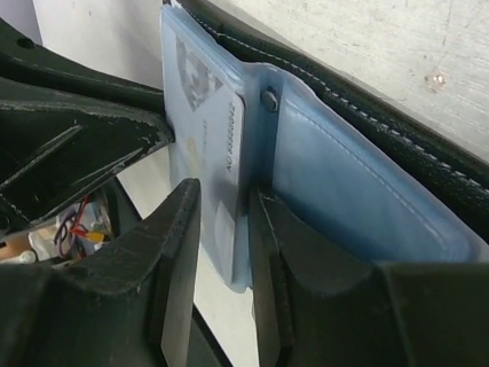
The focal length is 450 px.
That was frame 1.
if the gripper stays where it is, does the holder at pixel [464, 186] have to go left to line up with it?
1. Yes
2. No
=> 1
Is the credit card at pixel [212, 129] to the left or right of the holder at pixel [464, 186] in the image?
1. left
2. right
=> 1
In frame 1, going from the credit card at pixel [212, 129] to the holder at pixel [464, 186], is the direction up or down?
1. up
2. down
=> 2
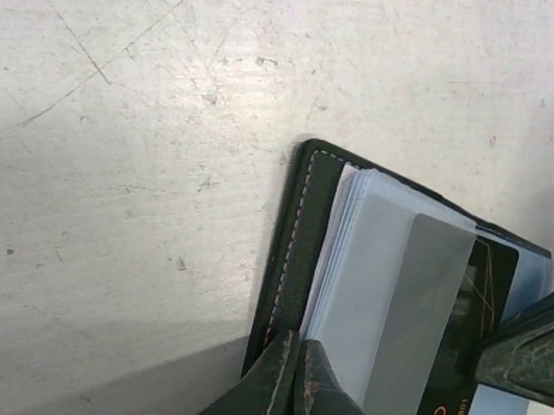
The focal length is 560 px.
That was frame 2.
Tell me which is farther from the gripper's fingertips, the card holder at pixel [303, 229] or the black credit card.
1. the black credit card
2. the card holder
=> 1
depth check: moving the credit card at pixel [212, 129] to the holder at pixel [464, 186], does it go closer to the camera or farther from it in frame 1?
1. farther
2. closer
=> 2
